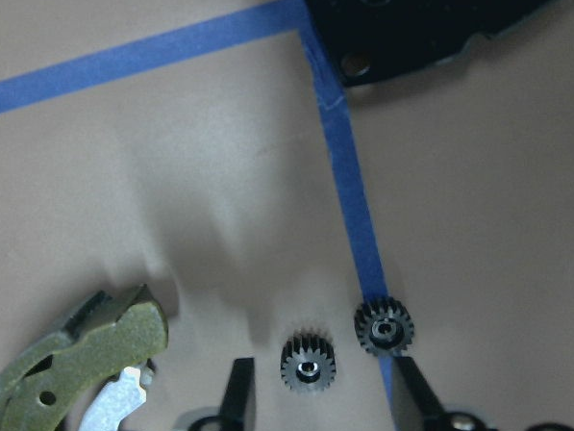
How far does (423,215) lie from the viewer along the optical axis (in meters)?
0.167

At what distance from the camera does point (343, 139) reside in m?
0.160

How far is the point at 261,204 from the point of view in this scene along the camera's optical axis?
0.166 meters

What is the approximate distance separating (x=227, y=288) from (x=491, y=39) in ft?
0.425

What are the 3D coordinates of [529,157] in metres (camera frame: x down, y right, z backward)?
(-0.021, 0.088, -0.162)

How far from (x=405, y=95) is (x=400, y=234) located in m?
0.051

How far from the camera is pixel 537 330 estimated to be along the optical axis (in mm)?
179

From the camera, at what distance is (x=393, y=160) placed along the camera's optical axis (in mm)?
162

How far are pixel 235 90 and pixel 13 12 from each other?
3.03 inches

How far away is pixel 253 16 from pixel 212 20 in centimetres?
1.4

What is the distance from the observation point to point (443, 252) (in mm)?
171

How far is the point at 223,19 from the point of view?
0.149 metres

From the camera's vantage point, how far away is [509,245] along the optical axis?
17.0 centimetres

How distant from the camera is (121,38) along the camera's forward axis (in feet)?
0.495

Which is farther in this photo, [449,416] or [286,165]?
[286,165]

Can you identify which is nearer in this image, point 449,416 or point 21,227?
point 449,416

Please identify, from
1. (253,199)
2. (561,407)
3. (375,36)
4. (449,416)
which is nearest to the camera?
(449,416)

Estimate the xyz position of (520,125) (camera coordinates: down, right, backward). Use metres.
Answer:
(-0.032, 0.083, -0.159)

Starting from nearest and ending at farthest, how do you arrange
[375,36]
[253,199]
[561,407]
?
1. [375,36]
2. [253,199]
3. [561,407]

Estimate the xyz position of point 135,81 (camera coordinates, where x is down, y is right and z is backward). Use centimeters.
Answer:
(-4.6, -5.2, -15.5)

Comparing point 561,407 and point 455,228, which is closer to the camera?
point 455,228

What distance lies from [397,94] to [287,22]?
45 mm
